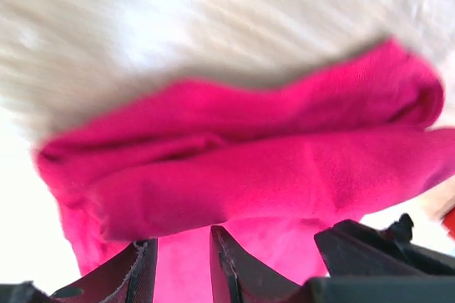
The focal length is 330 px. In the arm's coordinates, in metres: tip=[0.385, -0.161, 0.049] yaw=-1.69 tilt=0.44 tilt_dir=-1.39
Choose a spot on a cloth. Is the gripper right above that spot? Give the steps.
Cloth: at (319, 151)
Going straight down, the gripper lands at: (156, 179)
Gap right in the picture ~ 0.074 m
Gap up in the picture ~ 0.019 m
Picture right, in the arm's axes = (cos(yaw), sin(yaw)) = (cos(-1.69), sin(-1.69)) = (-0.119, -0.993)
Picture up, in the arm's axes = (-sin(yaw), cos(yaw)) = (0.993, -0.119)
Move = gap right * picture right + gap up * picture up = 0.074 * (-0.119, -0.993) + 0.019 * (0.993, -0.119) = (0.010, -0.076) m
Target = tip + move = (0.385, -0.161) + (0.010, -0.076) = (0.395, -0.237) m
Length of the move = sqrt(0.010**2 + (-0.076)**2) = 0.077 m
Lined up (within 0.02 m)? 0.077 >= 0.02, so no
